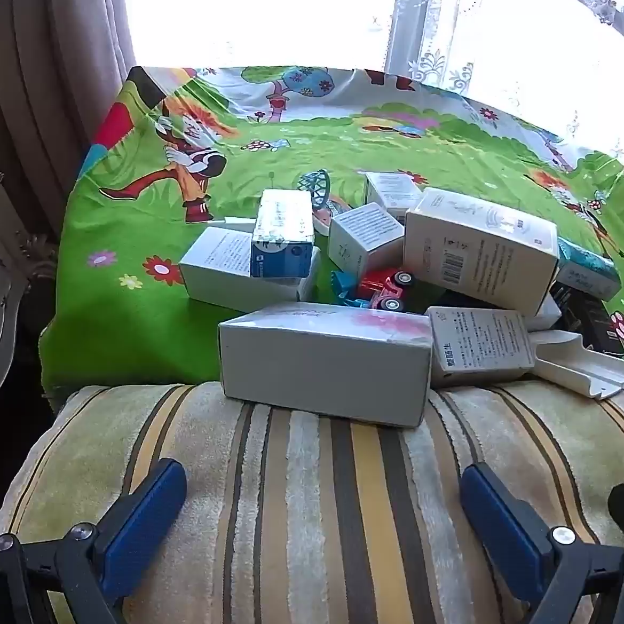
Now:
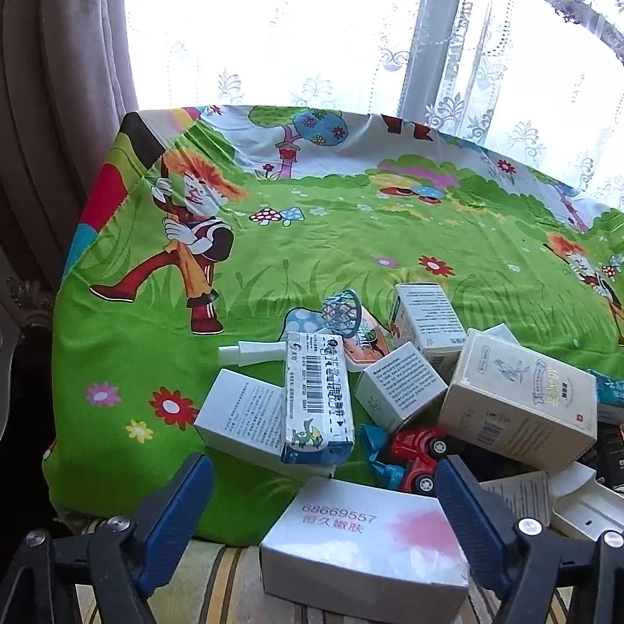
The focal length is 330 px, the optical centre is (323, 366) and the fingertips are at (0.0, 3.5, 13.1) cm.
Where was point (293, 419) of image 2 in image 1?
[261, 230]
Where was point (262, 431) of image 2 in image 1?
[237, 262]
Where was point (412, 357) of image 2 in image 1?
[376, 211]
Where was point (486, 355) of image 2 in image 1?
[439, 198]
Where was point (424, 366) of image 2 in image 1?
[387, 217]
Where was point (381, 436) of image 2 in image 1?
[350, 279]
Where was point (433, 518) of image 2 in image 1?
[395, 317]
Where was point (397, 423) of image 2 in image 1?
[363, 260]
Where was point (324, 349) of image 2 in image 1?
[293, 197]
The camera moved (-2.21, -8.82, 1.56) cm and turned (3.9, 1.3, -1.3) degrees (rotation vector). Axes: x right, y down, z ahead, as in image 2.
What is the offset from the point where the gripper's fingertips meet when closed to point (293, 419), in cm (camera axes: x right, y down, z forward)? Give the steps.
Match in image 1: (261, 230)
Lens distortion: too large to triangulate
Estimated depth ≈ 15.5 cm
Right of the camera = (x − centre x) × depth / focal length = (293 − 323) × 15.5 / 330 = -1.4 cm
Down from the camera = (y − centre y) × depth / focal length = (419 − 366) × 15.5 / 330 = 2.5 cm
From the fingertips = (right, down, depth) − fingertips = (-1.4, 2.5, 15.5) − (0.0, 3.5, 13.1) = (-1.4, -1.0, 2.4) cm
Is that point where the fingertips would close? no
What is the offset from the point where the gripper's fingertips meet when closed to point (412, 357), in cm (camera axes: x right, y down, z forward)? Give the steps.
Match in image 1: (376, 211)
Lens distortion: too large to triangulate
Estimated depth ≈ 20.6 cm
Right of the camera ≈ 5.8 cm
Down from the camera ≈ -0.6 cm
From the fingertips = (right, down, depth) − fingertips = (5.8, -0.6, 20.6) − (0.0, 3.5, 13.1) = (5.8, -4.1, 7.5) cm
Is that point where the fingertips would close? no
